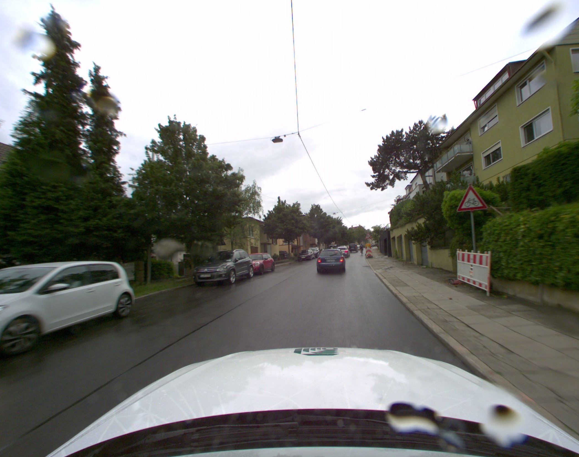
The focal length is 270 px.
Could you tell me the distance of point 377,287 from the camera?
9026 millimetres

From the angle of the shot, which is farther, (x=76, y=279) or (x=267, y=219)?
(x=267, y=219)

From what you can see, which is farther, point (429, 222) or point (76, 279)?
point (429, 222)

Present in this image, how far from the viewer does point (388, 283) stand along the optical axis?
30.5ft

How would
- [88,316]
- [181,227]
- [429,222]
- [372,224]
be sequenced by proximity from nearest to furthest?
[88,316]
[429,222]
[181,227]
[372,224]

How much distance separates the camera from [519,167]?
658cm

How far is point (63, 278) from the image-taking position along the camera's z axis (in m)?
6.03

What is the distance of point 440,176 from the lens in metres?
11.4

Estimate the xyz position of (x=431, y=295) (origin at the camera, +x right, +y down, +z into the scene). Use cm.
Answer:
(376, 175, 663)

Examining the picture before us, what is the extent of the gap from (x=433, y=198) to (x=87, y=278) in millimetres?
12192

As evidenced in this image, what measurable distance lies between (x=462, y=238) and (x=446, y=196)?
154 centimetres

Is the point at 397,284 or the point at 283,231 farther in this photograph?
the point at 283,231

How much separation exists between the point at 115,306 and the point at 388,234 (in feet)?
88.7

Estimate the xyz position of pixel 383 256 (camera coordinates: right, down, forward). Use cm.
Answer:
(988, 295, 2704)

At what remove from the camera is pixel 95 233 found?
12527 mm

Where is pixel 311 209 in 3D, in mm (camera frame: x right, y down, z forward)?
(5050, -3891, 58206)

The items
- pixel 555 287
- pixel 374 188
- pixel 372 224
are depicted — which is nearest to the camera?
pixel 555 287

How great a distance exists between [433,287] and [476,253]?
1.59m

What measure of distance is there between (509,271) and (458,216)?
114 inches

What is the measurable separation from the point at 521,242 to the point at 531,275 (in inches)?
29.1

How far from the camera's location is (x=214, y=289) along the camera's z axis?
10.9 m

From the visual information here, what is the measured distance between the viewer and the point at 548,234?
4.73 m

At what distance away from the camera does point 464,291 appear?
659cm
